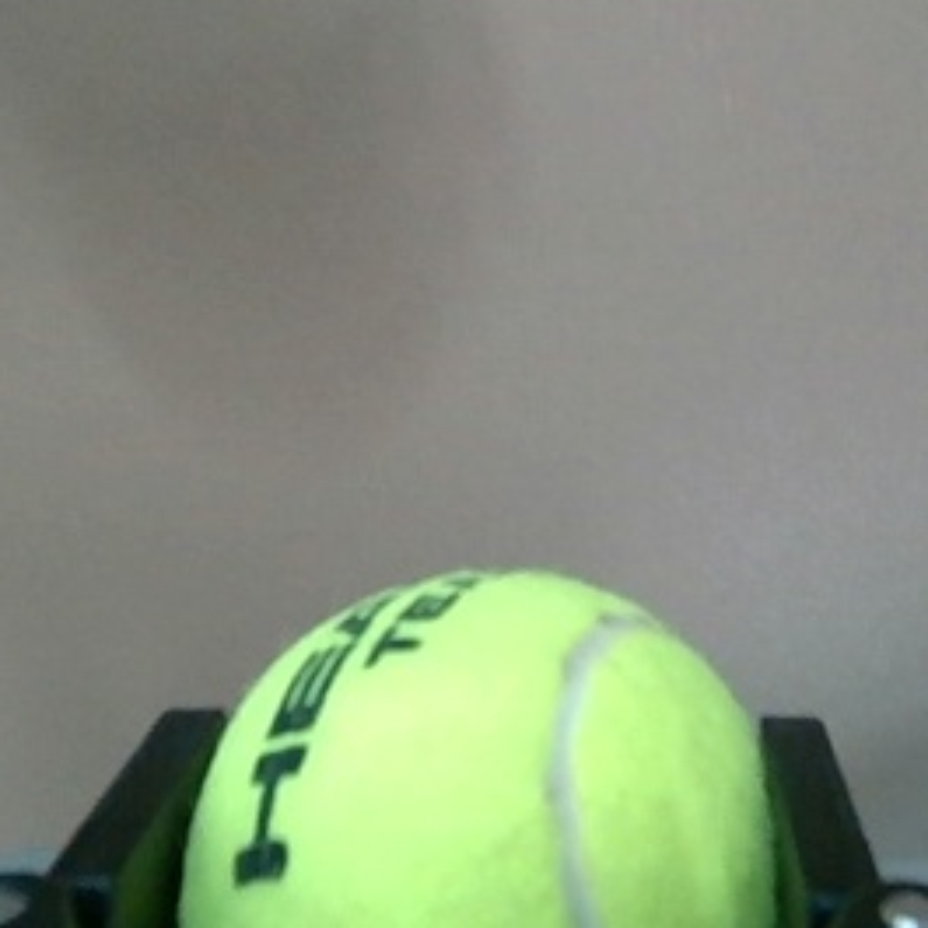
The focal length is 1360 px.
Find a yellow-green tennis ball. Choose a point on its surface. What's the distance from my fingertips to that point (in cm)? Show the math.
Where the fingertips would meet: pixel (500, 782), depth: about 16.4 cm
Yellow-green tennis ball: pixel (485, 852), depth: about 11.6 cm
Forward = object depth - fingertip depth = 11.6 - 16.4 = -4.8 cm
Right of the fingertips: about 0.2 cm
Down from the fingertips: about -1.1 cm
Total distance = sqrt(forward^2 + right^2 + down^2) = sqrt((-4.8)^2 + 0.2^2 + (-1.1)^2) = 4.9 cm
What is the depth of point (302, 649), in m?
0.142
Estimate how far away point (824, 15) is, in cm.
25.1
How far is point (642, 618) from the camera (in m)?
0.145
